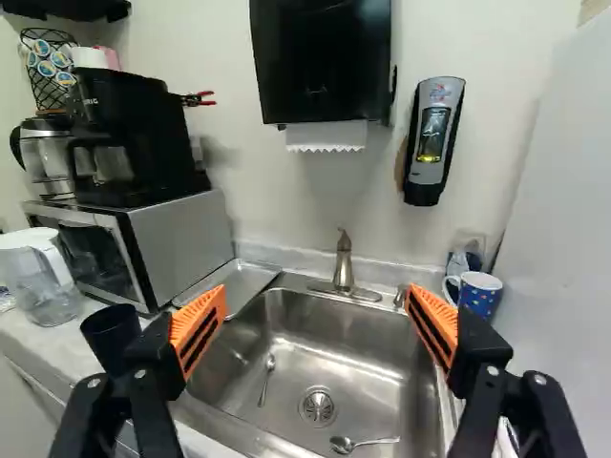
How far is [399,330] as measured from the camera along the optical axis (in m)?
0.68

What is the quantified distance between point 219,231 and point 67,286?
1.433 ft

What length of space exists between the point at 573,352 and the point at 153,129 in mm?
996

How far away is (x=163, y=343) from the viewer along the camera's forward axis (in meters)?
0.11

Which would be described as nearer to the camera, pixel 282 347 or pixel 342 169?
pixel 342 169

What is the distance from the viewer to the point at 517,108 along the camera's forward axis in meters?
0.52

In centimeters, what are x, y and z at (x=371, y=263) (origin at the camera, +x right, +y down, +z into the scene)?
(19.7, 8.1, 80.4)

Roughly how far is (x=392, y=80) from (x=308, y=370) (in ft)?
2.74

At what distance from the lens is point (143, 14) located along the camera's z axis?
31.10 inches

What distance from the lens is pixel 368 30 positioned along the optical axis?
0.41m

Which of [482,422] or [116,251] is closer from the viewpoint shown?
[482,422]

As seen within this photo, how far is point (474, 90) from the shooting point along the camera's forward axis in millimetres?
541

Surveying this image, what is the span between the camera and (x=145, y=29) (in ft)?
2.65

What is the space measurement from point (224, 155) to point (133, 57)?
1.751ft

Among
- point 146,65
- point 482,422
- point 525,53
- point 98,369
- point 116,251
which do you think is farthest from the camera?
point 146,65

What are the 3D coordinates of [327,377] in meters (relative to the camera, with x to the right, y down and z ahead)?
(0.039, 0.432, 0.724)

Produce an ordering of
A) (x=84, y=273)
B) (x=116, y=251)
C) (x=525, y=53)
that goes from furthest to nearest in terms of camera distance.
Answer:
(x=84, y=273) > (x=116, y=251) > (x=525, y=53)

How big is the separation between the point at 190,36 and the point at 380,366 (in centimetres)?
126.5

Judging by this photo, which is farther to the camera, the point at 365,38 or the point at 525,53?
the point at 525,53

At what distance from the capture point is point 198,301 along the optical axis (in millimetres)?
152

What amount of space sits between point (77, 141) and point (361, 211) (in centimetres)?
83.4

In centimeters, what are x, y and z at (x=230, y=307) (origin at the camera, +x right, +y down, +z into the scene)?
(-26.4, 20.7, 71.0)

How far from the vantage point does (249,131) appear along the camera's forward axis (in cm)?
80.8
